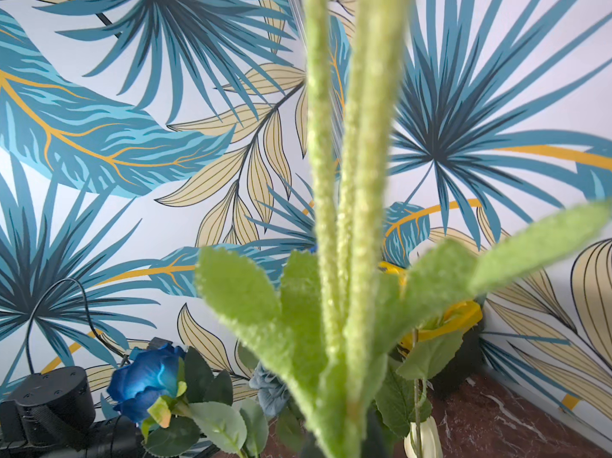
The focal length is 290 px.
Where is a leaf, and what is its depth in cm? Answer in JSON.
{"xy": [219, 419], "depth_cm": 24.8}
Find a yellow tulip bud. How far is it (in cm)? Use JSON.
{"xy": [432, 447], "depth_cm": 27.8}
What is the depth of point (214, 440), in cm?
24.9
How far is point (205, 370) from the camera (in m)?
0.28
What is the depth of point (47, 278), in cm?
57.4
